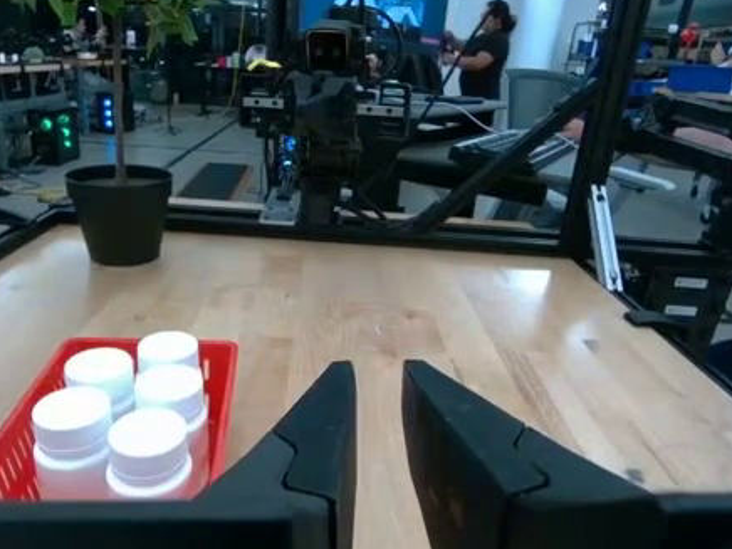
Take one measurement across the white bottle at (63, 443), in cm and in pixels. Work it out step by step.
True span ≈ 3.1 cm
Edge pixels: (36, 443), (106, 443)
Span in the image = 106 − 36 = 70 px
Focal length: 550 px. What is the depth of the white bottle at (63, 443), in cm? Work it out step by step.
Depth = focal length × true span ÷ span in the image = 550 × 3.1 ÷ 70 = 24.4 cm
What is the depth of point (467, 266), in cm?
70.9
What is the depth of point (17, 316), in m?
0.506
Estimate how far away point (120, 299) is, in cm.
55.6
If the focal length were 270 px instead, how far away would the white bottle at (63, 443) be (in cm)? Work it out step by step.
Depth = focal length × true span ÷ span in the image = 270 × 3.1 ÷ 70 = 12.0 cm
